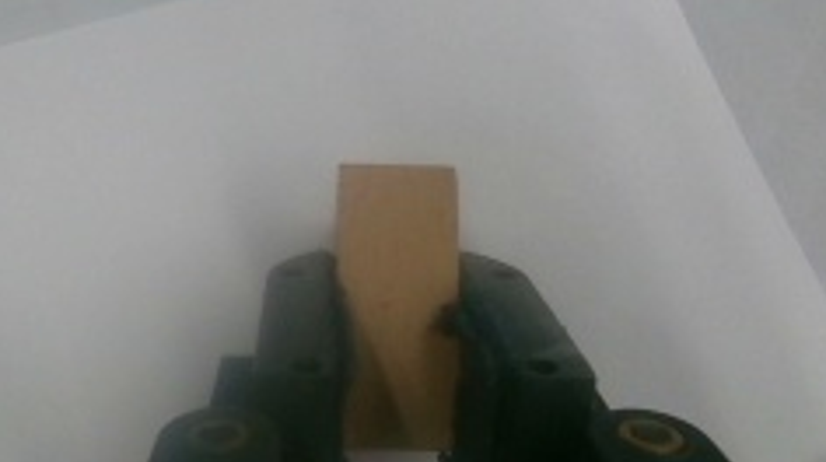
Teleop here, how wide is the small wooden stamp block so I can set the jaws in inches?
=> I'd put it at 0.5 in.
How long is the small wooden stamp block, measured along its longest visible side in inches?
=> Somewhere around 1.4 in.
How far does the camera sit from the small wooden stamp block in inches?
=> Close to 3.6 in.
